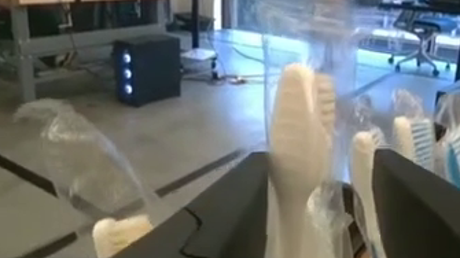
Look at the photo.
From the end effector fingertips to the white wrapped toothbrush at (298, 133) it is 0.011 m.
